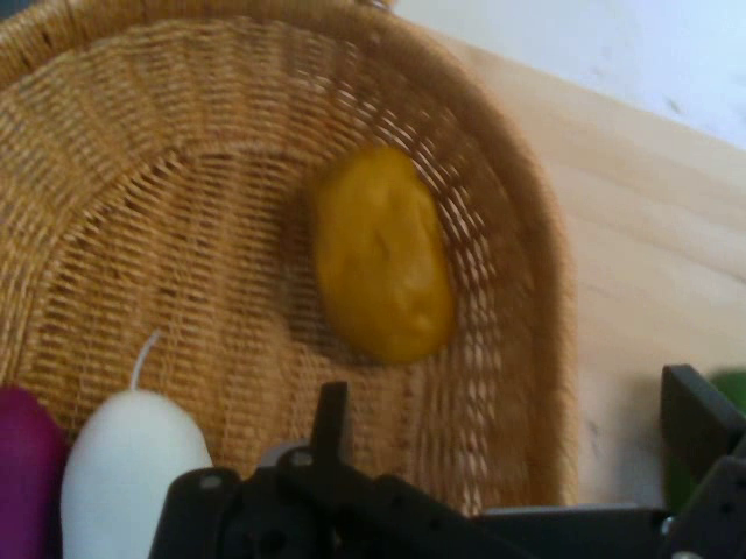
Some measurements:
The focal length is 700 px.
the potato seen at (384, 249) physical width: 5.3 centimetres.
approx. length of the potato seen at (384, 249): 9.0 centimetres.
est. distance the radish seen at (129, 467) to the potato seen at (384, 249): 12.1 centimetres.
